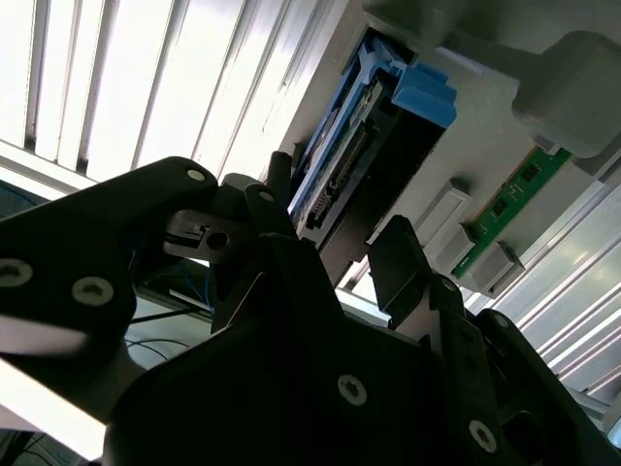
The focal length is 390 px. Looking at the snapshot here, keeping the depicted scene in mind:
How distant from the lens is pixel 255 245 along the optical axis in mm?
97

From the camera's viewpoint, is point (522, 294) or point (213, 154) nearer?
point (213, 154)

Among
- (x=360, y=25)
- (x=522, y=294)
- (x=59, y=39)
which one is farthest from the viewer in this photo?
(x=522, y=294)

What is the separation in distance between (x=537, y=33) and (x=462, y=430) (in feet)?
0.800

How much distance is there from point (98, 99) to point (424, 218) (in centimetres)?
24.9

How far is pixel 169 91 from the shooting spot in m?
0.263

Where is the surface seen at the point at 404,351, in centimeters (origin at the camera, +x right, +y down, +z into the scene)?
(2.1, 2.7, 8.7)

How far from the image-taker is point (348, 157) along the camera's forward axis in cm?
11.7

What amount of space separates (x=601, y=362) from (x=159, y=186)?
44.1 cm

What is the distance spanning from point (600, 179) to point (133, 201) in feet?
0.914

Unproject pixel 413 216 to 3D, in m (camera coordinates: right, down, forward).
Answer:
(0.079, -0.011, 0.289)

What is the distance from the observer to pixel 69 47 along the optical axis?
9.89 inches

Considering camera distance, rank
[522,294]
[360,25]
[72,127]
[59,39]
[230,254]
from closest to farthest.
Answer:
[230,254]
[360,25]
[59,39]
[72,127]
[522,294]

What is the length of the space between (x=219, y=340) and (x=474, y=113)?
9.28 inches

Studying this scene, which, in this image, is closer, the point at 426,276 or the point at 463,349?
the point at 463,349

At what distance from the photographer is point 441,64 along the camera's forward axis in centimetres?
23.4

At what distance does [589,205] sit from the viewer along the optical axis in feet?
0.926

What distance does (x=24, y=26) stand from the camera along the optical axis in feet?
0.808

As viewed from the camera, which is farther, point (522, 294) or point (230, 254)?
point (522, 294)

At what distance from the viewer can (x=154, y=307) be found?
1.313 meters

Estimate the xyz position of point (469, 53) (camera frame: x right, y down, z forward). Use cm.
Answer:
(7.9, -8.8, 18.9)

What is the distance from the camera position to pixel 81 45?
25.0cm

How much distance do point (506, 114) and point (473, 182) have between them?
4.9 centimetres
